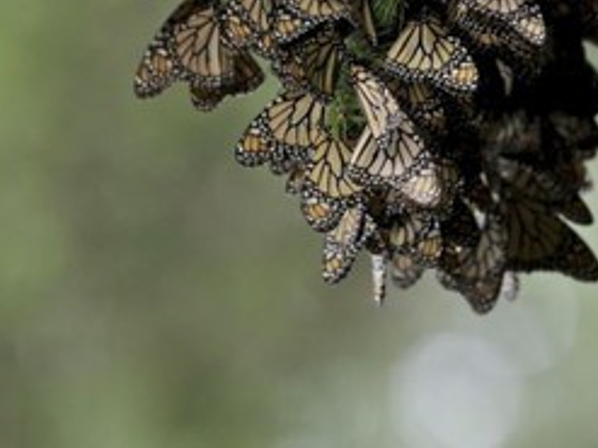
Q: Taking depth into account, what's the distance between point 376,233 and the monarch butterfly @ 391,146, in centimetres? Leave out the unit.
A: 6
Q: Kindly provide the distance between point 441,238 and point 412,165. Use centimetres. Leave out the unit.
A: 8
Q: Along the viewing direction, how far away is the monarch butterfly @ 391,146, in centimetres? Leave out the unit.
A: 85
Q: How far from the camera would you say point 441,238 is, in centimetres? Leave out the unit.
A: 92
Q: Depth estimate for point 354,177, please. Use centimetres. Leave out the unit.
A: 85
